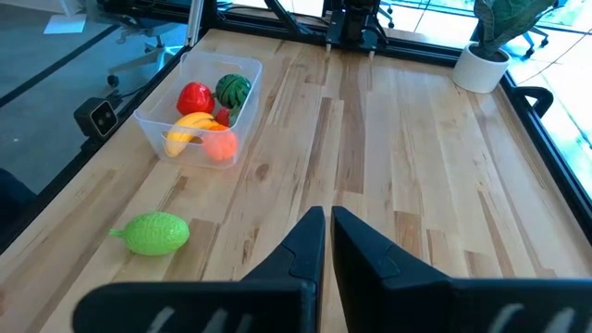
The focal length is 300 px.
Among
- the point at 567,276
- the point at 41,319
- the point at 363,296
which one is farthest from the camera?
the point at 567,276

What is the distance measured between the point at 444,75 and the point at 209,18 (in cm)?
61.7

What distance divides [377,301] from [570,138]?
724 millimetres

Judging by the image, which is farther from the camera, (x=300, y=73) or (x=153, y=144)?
(x=300, y=73)

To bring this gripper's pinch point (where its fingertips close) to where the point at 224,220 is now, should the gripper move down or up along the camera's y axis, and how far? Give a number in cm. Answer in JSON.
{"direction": "down", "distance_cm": 5.1}

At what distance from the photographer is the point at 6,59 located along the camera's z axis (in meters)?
2.225

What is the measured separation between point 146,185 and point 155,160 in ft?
0.166

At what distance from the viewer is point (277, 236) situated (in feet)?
1.286

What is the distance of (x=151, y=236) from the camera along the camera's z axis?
0.322m

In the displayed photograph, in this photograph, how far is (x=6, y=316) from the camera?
0.295 metres

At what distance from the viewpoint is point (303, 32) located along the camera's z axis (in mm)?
770

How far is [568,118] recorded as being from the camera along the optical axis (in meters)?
0.619

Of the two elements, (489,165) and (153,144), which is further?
(489,165)

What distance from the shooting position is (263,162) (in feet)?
1.562

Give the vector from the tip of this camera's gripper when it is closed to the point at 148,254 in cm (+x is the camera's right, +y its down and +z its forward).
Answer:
(-17.8, 7.9, 22.2)

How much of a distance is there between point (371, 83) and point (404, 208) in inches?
12.98

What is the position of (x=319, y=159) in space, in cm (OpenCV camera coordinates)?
(3.4, -1.3, 49.6)

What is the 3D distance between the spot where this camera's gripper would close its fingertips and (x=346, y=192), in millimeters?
353

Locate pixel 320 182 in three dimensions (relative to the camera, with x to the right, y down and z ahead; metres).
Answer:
(0.033, 0.024, 0.464)

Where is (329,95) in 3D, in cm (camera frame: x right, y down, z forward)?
(6.3, -14.7, 61.8)

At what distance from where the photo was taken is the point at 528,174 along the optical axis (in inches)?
20.24

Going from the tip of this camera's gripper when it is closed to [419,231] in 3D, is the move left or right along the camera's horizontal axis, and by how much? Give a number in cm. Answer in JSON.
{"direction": "right", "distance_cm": 16.0}

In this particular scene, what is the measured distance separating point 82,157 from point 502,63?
80.2 centimetres

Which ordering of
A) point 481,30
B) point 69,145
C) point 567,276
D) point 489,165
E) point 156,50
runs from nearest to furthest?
point 567,276, point 489,165, point 481,30, point 69,145, point 156,50

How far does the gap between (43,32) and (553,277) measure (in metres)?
3.598

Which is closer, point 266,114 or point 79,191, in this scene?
point 79,191

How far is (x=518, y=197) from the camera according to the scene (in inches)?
18.86
